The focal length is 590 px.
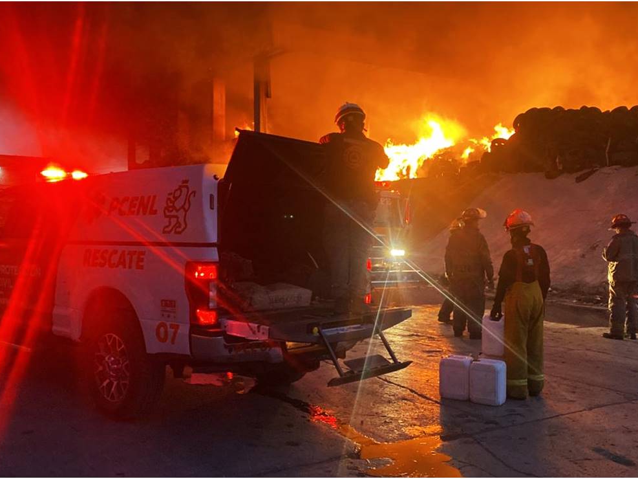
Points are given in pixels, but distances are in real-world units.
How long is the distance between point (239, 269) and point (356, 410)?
1.45 m

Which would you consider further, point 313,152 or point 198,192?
point 313,152

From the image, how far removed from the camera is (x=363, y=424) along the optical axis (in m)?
4.34

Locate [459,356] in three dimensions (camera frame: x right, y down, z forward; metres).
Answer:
(1.21, 1.01, 5.13)

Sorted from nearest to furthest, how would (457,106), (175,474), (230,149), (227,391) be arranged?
(175,474)
(227,391)
(230,149)
(457,106)

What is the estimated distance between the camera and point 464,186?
2073 cm

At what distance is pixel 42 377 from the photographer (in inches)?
216

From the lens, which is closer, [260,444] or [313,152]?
[260,444]

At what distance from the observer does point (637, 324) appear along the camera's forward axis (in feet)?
28.5

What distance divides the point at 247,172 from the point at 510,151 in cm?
1700

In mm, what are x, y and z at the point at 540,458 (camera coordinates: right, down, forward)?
(1373, 1355, 3686)

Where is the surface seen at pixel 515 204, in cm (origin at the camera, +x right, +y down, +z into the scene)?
(600, -106, 1818)

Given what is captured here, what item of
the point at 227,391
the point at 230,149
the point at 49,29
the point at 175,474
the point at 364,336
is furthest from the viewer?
the point at 230,149

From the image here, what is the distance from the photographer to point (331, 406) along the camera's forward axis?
4.81 m

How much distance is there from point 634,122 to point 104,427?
1637 cm

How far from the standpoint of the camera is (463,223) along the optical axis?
807cm

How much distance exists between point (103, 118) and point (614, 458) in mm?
10022

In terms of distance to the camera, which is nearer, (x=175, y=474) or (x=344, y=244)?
(x=175, y=474)

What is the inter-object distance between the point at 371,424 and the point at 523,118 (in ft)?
53.8

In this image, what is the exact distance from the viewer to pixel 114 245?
426cm

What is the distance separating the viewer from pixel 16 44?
29.9ft

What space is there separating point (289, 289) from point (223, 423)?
1.09m

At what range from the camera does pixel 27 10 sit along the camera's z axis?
8775 mm
